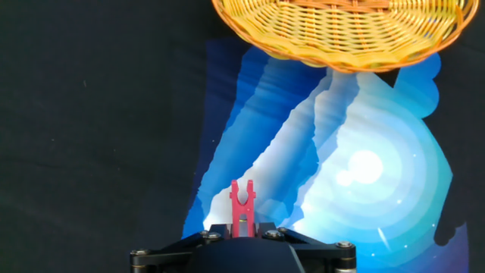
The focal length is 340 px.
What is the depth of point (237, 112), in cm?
30.4
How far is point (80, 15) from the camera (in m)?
0.311
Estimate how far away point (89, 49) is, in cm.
30.8
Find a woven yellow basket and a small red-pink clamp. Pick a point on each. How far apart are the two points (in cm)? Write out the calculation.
Woven yellow basket: pixel (342, 34), depth ≈ 30.3 cm
Small red-pink clamp: pixel (242, 204), depth ≈ 29.2 cm
Offset across the image ≈ 17.2 cm
Depth offset = 30.3 - 29.2 = 1.1 cm
Straight-line distance = √(offset across the image² + depth offset²) = √(17.2² + 1.1²) = 17.2 cm
